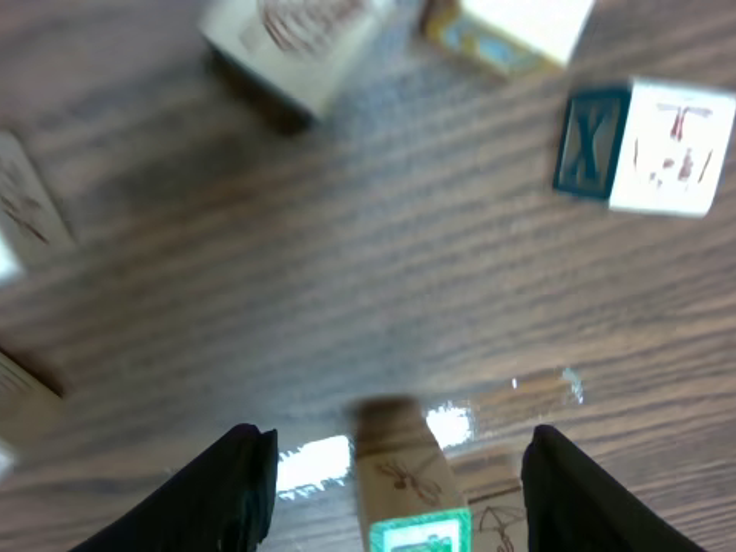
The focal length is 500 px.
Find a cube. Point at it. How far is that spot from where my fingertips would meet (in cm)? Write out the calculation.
Where the fingertips would meet: at (379, 453), depth ≈ 9.5 cm
Cube: at (649, 128), depth ≈ 12.6 cm
Ahead = object depth - fingertip depth = 12.6 - 9.5 = 3.1 cm
Right of the fingertips ≈ 6.8 cm
Down from the fingertips ≈ -7.2 cm
Distance = √(ahead² + right² + down²) = √(3.1² + 6.8² + (-7.2)²) = 10.4 cm
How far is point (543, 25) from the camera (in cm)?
11.3
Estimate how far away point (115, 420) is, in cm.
14.9
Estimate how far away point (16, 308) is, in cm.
13.6
